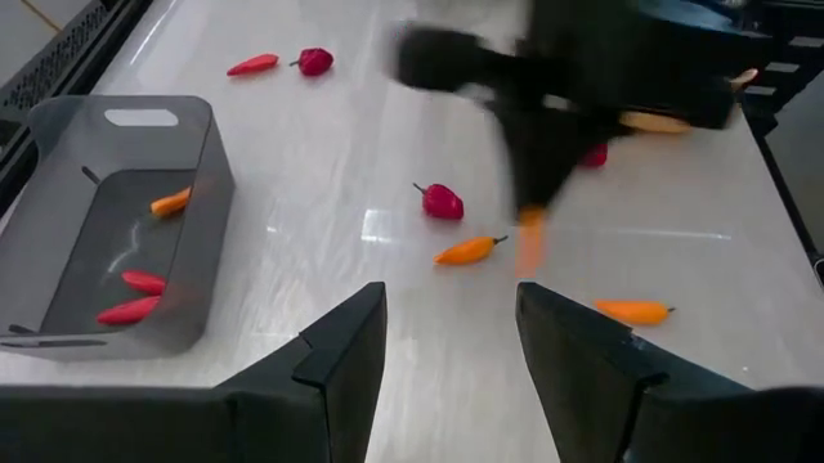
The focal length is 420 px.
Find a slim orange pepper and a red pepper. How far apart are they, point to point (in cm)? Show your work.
Slim orange pepper: pixel (639, 313), depth ≈ 33.3 cm
Red pepper: pixel (442, 201), depth ≈ 36.5 cm
Offset across the image ≈ 18.2 cm
Depth offset = 36.5 − 33.3 = 3.2 cm
Straight-line distance = √(offset across the image² + depth offset²) = √(18.2² + 3.2²) = 18.5 cm
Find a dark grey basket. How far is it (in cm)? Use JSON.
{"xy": [84, 233], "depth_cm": 35.5}
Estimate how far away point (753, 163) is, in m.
0.428
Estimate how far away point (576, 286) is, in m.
0.351
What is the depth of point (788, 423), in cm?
3.7
